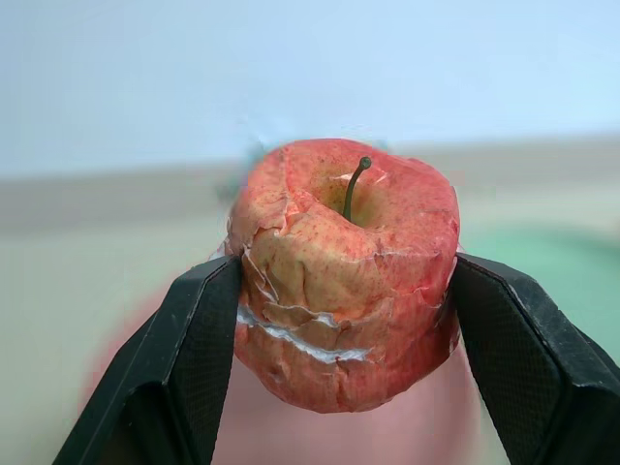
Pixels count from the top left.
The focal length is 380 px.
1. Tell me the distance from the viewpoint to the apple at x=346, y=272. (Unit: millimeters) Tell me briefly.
The apple at x=346, y=272 sits 80 millimeters from the camera.
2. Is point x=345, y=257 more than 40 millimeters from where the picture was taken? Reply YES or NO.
YES
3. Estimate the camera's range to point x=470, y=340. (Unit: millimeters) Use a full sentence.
In this image, the depth of point x=470, y=340 is roughly 87 millimeters.
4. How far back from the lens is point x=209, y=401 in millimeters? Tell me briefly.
Point x=209, y=401 sits 73 millimeters from the camera.
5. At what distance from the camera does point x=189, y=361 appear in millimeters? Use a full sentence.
From the look of it, point x=189, y=361 is 65 millimeters from the camera.
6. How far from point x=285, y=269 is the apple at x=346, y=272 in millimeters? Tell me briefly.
Straight-line distance, the apple at x=346, y=272 to point x=285, y=269: 14 millimeters.
